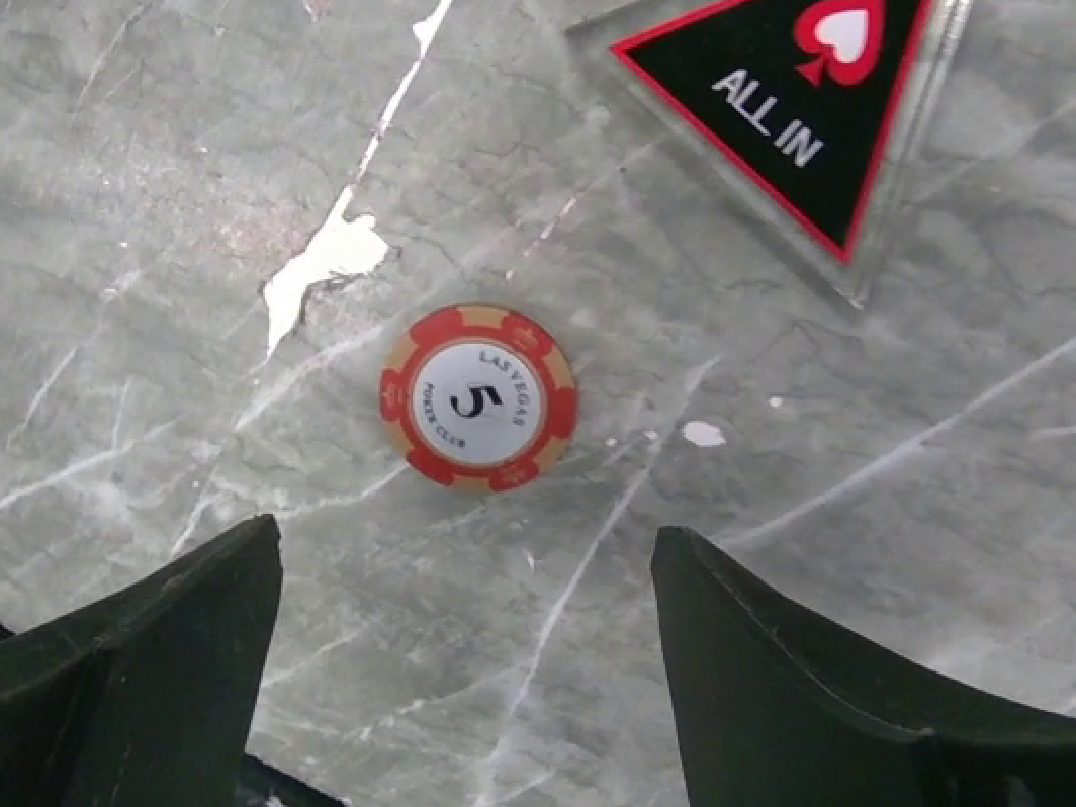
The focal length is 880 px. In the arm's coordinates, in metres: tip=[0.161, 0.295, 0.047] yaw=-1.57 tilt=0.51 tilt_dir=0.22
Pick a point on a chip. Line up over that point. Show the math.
Chip: pixel (478, 383)
Spot straight below the gripper: (492, 458)
Error right in the picture ≈ -0.003 m
Error up in the picture ≈ 0.017 m
Picture right, in the arm's axes = (cos(yaw), sin(yaw)) = (cos(-1.57), sin(-1.57)) = (0.001, -1.000)
Picture up, in the arm's axes = (-sin(yaw), cos(yaw)) = (1.000, 0.001)
Move = error right × picture right + error up × picture up = -0.003 × (0.001, -1.000) + 0.017 × (1.000, 0.001) = (0.017, 0.003) m
New position = tip + move = (0.161, 0.295) + (0.017, 0.003) = (0.178, 0.298) m
Distance to move = √(0.017² + 0.003²) = 0.017 m
Lined up before moving (within 0.02 m)? 0.017 < 0.02, so yes
